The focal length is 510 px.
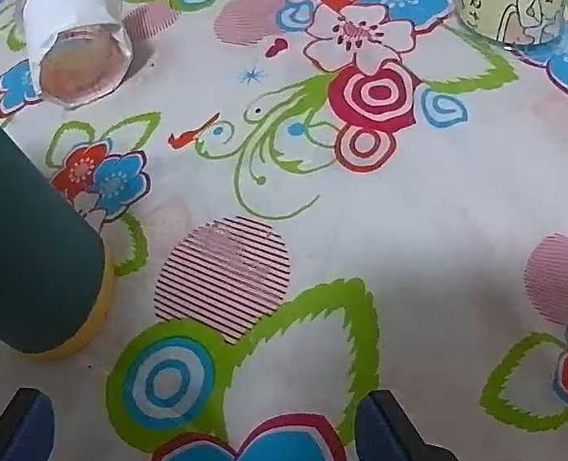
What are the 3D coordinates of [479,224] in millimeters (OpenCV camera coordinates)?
(82, -4, 200)

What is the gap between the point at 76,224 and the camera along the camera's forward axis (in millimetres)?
192

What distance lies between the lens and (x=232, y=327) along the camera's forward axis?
197 millimetres

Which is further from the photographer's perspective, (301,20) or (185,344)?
(301,20)

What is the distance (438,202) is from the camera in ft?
0.69

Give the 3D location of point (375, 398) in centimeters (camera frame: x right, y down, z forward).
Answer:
(2.2, 3.8, 11.1)

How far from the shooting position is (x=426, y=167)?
22.1cm

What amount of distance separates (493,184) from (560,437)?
0.359 feet

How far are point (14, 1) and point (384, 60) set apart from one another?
43.0 centimetres

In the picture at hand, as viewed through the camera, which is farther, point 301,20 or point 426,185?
point 301,20

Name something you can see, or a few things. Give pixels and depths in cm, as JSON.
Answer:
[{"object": "teal cup", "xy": [27, 216], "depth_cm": 16.0}]

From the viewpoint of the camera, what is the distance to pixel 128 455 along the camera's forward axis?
173 mm

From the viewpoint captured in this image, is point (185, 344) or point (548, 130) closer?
point (185, 344)

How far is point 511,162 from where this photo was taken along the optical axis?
8.41 inches

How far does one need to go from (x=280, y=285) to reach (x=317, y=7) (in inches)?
7.86

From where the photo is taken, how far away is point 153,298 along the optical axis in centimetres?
21.2

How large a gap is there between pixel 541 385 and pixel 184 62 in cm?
26.6

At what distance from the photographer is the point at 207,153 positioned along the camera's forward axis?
0.25 meters
